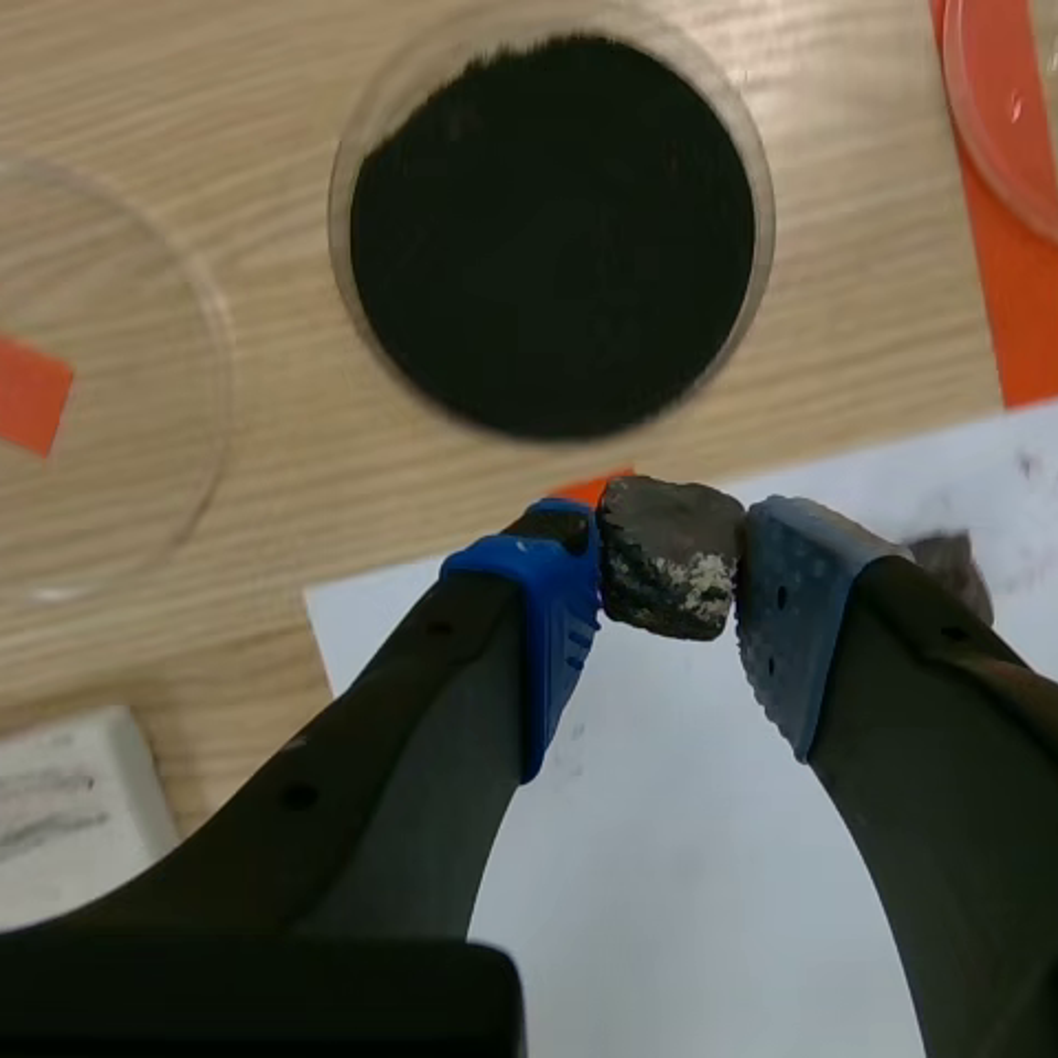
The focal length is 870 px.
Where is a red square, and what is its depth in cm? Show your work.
Location: (38, 397)
Opposite edges: (3, 440), (35, 350)
Span in the image = √((35 - 3)² + (440 - 350)²) = 96 px
Real span ≈ 2.1 cm
Depth = focal length · real span / span in the image = 870 · 2.1 / 96 = 19.0 cm
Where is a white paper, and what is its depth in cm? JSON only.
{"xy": [765, 882], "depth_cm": 20.1}
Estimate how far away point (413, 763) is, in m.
0.085
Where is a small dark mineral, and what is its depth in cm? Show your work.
Location: (671, 558)
Opposite edges: (653, 633), (674, 483)
Span in the image = √((674 - 653)² + (633 - 483)²) = 151 px
Real span ≈ 2.6 cm
Depth = focal length · real span / span in the image = 870 · 2.6 / 151 = 15.0 cm
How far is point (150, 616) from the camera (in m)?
0.191
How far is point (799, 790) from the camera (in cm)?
19.9
